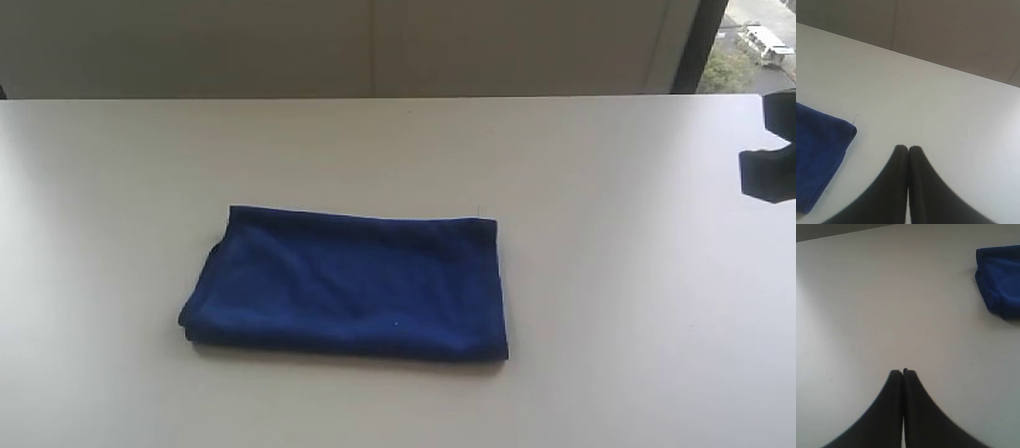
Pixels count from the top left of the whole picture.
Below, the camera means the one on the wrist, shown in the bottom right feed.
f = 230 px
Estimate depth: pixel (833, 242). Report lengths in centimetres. Its depth is about 63.3 centimetres.
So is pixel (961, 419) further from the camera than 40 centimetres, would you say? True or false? false
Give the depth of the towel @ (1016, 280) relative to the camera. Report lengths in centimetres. Its depth is about 36.7 centimetres.
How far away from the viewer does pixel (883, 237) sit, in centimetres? About 61.5 centimetres.
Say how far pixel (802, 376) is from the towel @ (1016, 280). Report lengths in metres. About 0.342 metres apart.
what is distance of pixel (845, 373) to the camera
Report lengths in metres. I'd say 0.288 metres.
